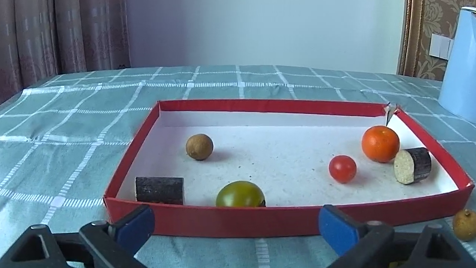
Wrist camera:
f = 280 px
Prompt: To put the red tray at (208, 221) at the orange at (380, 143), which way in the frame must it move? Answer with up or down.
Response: up

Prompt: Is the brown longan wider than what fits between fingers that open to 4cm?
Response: Nope.

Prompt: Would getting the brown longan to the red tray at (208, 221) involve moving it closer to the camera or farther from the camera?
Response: closer

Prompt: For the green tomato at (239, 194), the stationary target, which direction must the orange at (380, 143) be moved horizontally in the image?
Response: left

